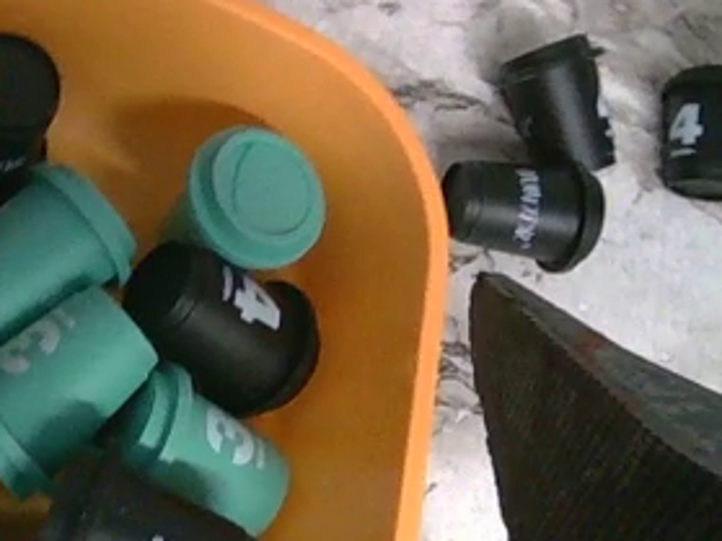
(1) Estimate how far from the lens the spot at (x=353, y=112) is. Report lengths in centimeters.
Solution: Approximately 24.5 centimeters.
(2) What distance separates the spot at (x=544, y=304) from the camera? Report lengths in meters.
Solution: Approximately 0.130 meters.
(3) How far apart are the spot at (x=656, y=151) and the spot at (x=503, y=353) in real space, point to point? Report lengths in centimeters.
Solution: Approximately 27.0 centimeters.
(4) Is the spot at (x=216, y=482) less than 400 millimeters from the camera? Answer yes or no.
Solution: Yes.
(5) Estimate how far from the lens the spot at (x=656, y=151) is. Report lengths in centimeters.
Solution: Approximately 38.5 centimeters.
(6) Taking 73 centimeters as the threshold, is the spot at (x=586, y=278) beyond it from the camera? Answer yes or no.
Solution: No.
